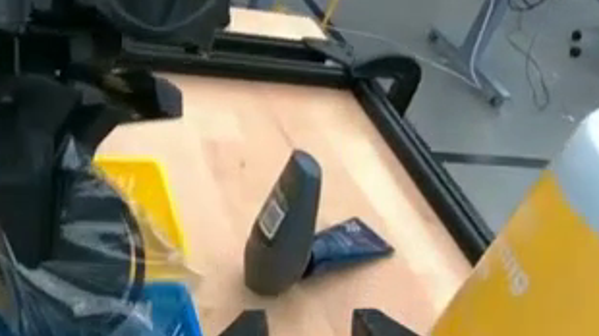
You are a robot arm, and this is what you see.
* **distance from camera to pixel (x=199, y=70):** 0.660 metres
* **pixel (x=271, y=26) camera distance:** 0.806 metres
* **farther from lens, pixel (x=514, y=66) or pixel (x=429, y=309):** pixel (x=514, y=66)
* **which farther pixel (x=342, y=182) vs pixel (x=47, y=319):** pixel (x=342, y=182)
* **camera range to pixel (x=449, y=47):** 3.515 metres
